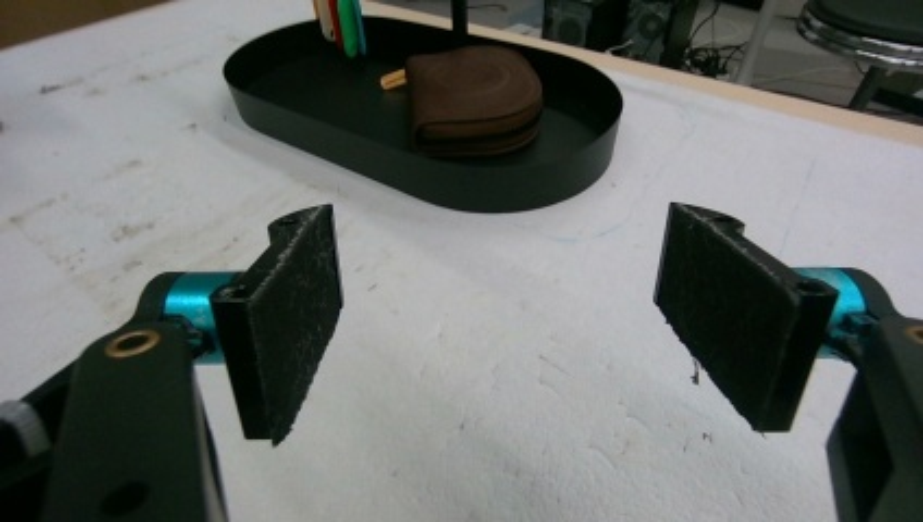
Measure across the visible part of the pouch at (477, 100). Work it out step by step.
Actual size ~ 8.1 cm
Opposite edges: (411, 108), (543, 94)
Size in the image = sqrt((543 - 411)**2 + (108 - 94)**2) = 133 px
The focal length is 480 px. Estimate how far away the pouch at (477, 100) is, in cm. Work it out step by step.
Distance from the camera = focal length * actual size / size in the image = 480 * 8.1 / 133 = 29.2 cm
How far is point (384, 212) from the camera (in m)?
0.262
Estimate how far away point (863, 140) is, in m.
0.294
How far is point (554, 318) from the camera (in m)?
0.205
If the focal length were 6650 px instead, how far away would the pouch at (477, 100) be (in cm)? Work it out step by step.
Distance from the camera = focal length * actual size / size in the image = 6650 * 8.1 / 133 = 405.0 cm
